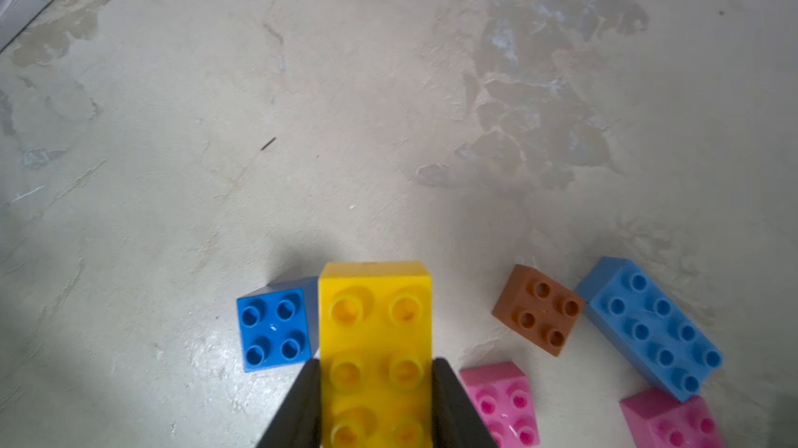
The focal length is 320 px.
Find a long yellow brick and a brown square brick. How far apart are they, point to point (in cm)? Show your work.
Long yellow brick: pixel (373, 307), depth ≈ 8.7 cm
Brown square brick: pixel (537, 310), depth ≈ 16.8 cm
Offset in the image plane ≈ 8.9 cm
Depth offset = 16.8 − 8.7 = 8.1 cm
Distance = √(offset in the image plane² + depth offset²) = √(8.9² + 8.1²) = 12.0 cm
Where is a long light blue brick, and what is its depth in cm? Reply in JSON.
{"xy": [651, 327], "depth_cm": 16.5}
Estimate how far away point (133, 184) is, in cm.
19.6
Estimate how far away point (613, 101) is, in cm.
19.7
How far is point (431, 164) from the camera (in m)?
0.195
